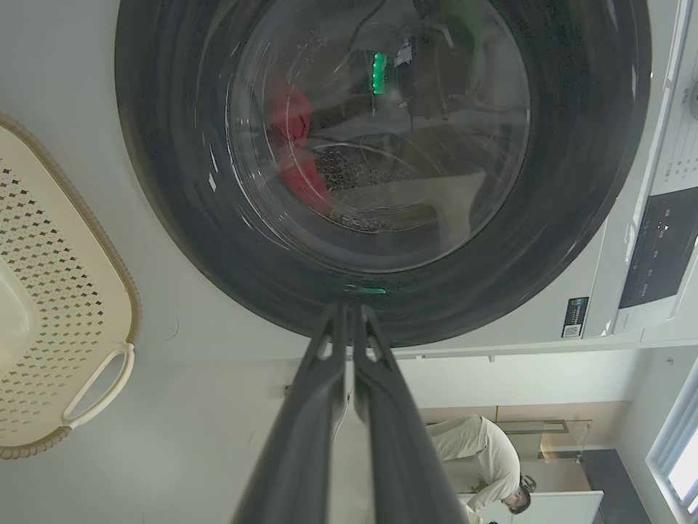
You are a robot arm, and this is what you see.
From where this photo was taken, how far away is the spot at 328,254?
40.3 cm
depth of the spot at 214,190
35.0 cm
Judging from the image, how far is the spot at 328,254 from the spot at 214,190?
13.5 cm
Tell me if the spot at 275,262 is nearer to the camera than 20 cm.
No
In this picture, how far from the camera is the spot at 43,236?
37.3 cm
